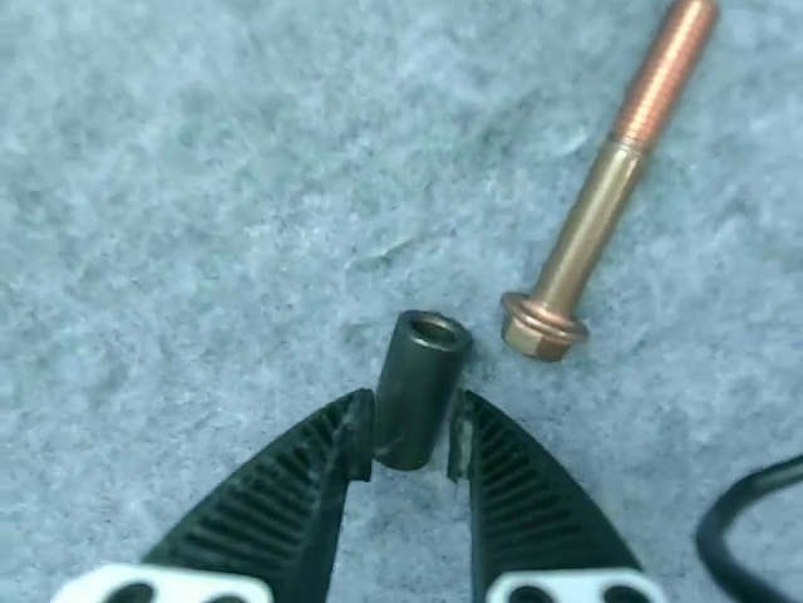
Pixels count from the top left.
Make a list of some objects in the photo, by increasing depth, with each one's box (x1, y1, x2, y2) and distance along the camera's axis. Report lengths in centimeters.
- brass flange bolt: [502, 0, 718, 362], 11.7 cm
- black metal cylinder: [374, 310, 472, 471], 12.1 cm

